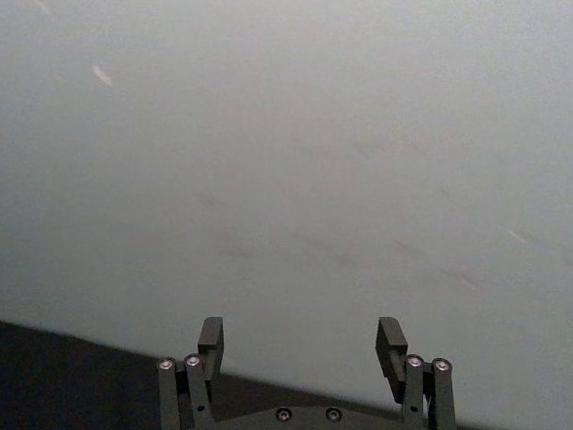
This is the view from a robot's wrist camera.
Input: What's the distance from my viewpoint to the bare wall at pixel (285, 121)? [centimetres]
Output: 39.1 cm
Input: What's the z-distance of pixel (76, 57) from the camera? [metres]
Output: 0.453 m
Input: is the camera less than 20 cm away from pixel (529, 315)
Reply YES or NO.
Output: NO
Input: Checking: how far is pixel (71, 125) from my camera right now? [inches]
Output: 18.9 in
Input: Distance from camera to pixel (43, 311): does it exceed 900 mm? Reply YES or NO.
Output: NO
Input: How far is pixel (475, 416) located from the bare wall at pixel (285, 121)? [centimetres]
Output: 36.7 cm
